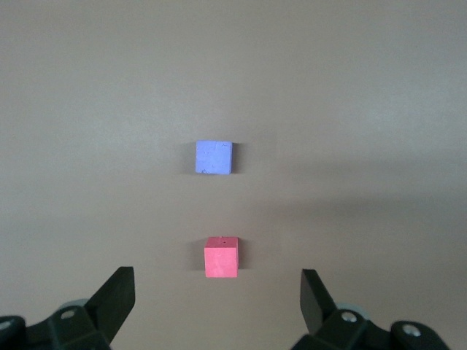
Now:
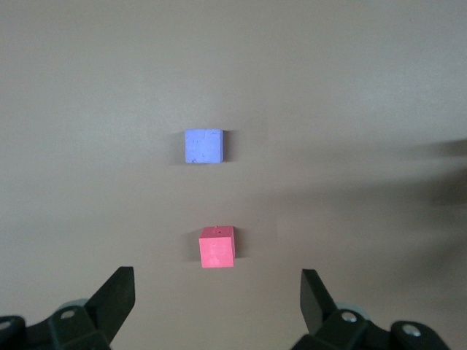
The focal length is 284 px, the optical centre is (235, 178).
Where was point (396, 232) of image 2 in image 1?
[398, 250]
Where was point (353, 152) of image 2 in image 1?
[358, 169]
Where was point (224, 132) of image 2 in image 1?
[234, 144]
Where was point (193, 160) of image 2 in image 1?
[203, 171]
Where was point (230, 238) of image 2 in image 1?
[234, 249]
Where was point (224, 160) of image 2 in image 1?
[232, 171]
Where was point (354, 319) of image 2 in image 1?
on the gripper
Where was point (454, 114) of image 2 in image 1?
[457, 137]
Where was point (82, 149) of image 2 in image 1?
[94, 154]
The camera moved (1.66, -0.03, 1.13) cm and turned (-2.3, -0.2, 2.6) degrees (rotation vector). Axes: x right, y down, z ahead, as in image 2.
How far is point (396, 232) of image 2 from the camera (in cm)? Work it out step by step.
Match in image 1: (398, 250)
Lens distortion: small
Without the rotation = (398, 250) rotated by (2.3, 0.2, -2.6) degrees = (401, 231)
Shift in x = 401 - 396 = 5 px, too small to triangulate
Depth by eye ≈ 56.1 cm
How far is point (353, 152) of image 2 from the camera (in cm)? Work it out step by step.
Match in image 1: (358, 169)
Lens distortion: small
Without the rotation = (358, 169) rotated by (2.3, 0.2, -2.6) degrees = (359, 152)
Shift in x = 359 - 353 = 6 px, too small to triangulate
Depth by eye ≈ 53.9 cm
